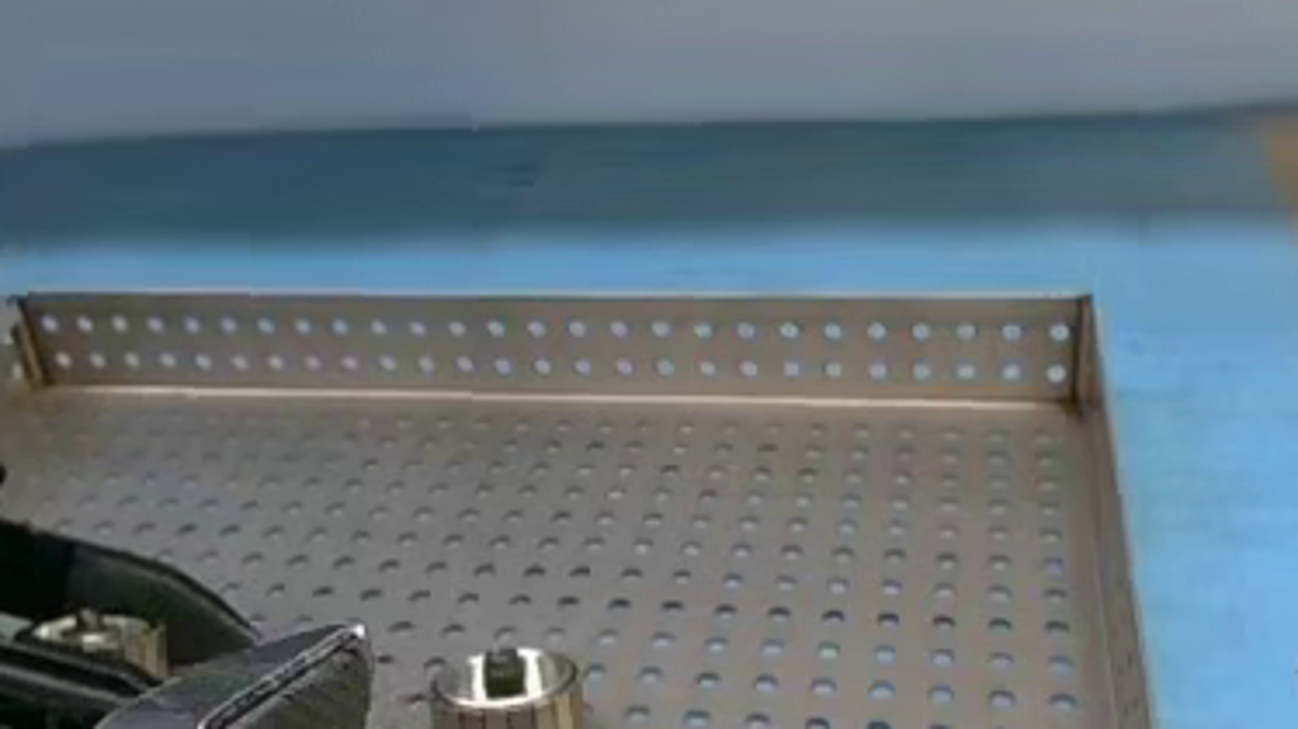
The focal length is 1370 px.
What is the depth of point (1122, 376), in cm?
45.0
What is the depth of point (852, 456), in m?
0.429
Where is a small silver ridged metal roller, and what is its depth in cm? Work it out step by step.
Position in the image: (504, 702)
Endpoints: (432, 722), (584, 722)
Size in the image = 584 - 432 = 152 px
Physical size ~ 3.4 cm
Depth = focal length * physical size / size in the image = 1370 * 3.4 / 152 = 30.6 cm
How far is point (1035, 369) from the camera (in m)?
0.445
